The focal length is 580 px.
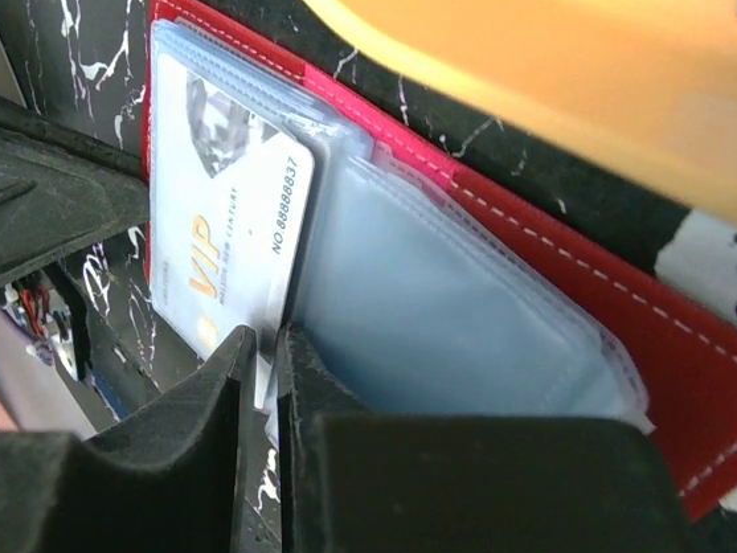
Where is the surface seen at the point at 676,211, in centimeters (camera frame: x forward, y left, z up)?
(8.5, -4.2, 0.9)

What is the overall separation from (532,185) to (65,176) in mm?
128

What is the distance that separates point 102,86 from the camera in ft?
0.623

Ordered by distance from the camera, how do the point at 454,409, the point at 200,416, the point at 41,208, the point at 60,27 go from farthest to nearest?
the point at 60,27 > the point at 41,208 > the point at 454,409 > the point at 200,416

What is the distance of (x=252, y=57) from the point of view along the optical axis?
5.11 inches

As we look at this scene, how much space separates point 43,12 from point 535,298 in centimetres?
21.3

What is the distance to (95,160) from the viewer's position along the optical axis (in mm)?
168

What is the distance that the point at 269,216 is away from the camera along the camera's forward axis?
0.417 feet

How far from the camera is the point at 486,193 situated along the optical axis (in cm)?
10.1

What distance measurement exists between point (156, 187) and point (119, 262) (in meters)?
0.092

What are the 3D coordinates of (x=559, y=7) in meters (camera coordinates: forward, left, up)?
(0.071, -0.023, 0.032)

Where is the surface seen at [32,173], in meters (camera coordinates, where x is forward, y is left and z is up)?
(0.152, 0.095, 0.029)

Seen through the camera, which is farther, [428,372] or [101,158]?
[101,158]

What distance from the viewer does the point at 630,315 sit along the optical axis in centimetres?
9.2

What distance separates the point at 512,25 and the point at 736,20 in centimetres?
2.7

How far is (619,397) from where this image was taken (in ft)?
0.301

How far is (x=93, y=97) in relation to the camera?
0.198m

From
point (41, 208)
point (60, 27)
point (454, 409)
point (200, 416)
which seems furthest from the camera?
point (60, 27)

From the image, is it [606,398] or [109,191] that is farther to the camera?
[109,191]

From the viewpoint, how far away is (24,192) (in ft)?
0.503

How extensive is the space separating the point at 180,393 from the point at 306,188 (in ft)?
0.157

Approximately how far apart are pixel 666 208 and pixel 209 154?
95mm
